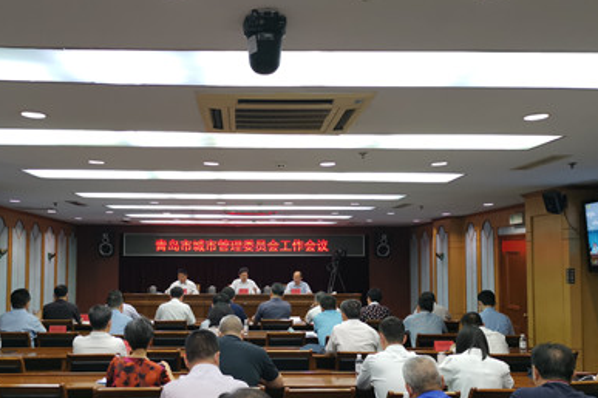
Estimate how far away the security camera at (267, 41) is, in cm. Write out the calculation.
Endpoints: (267, 8), (256, 74)
True size ≈ 23.7 cm
Apparent size = √((267 - 256)² + (74 - 8)²) = 67 px
Focal length ≈ 600 px
Distance = focal length · true size / apparent size = 600 · 23.7 / 67 = 212.2 cm
